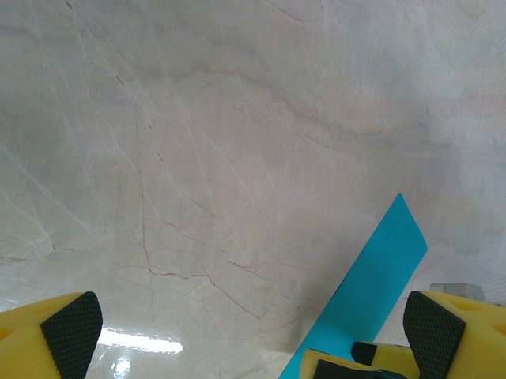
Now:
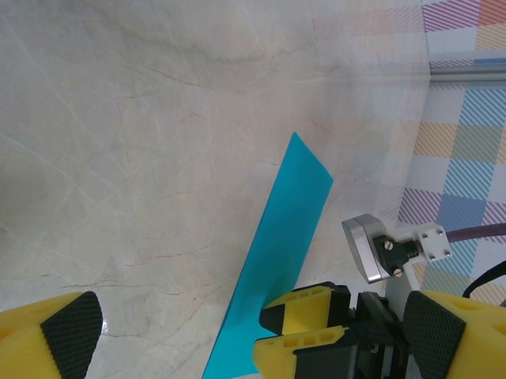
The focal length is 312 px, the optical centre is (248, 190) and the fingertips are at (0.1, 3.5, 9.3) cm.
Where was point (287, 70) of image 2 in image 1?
[399, 144]
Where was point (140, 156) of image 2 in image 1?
[288, 189]
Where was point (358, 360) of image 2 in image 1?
out of view
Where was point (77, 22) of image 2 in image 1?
[274, 107]
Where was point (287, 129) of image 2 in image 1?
[393, 190]
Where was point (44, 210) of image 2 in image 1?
[233, 209]
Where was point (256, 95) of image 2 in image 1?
[371, 160]
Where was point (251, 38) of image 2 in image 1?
[374, 119]
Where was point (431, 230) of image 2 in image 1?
out of view
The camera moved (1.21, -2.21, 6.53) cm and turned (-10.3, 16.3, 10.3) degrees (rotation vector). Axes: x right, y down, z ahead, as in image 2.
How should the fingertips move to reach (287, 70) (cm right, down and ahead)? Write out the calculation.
Same point in image 1: (399, 144)
Lens distortion: small
With the camera's turn undone = (399, 144) rotated by (10.3, -16.3, -10.3) degrees = (290, 73)
Parallax in x = 290 - 287 = 3 px, too small to triangulate
Estimated depth ≈ 22.4 cm
Right of the camera = (x - centre x) * depth / focal length = (287 - 248) * 22.4 / 312 = 2.8 cm
Down from the camera = (y - centre y) * depth / focal length = (70 - 190) * 22.4 / 312 = -8.6 cm
From the fingertips = (right, down, depth) - fingertips = (2.8, -8.6, 22.4) - (0.1, 3.5, 9.3) = (2.7, -12.1, 13.1) cm
Between the fingers? no
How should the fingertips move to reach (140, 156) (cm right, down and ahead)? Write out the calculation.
Same point in image 1: (288, 189)
Lens distortion: small
With the camera's turn undone = (288, 189) rotated by (10.3, -16.3, -10.3) degrees = (193, 133)
Parallax in x = 193 - 140 = 53 px
Pixels from centre = 193 - 248 = -55 px
Depth = (focal length * move right - pixels from centre * move ahead) / parallax = (312 * 1.21 - (-55) * 6.53) / 53 = (377.52 - (-359.15)) / 53 = 736.67 / 53 = 13.9 cm
Right of the camera = (x - centre x) * depth / focal length = (140 - 248) * 13.9 / 312 = -4.8 cm
Down from the camera = (y - centre y) * depth / focal length = (156 - 190) * 13.9 / 312 = -1.5 cm
From the fingertips = (right, down, depth) - fingertips = (-4.8, -1.5, 13.9) - (0.1, 3.5, 9.3) = (-4.9, -5.0, 4.6) cm
Between the fingers? no
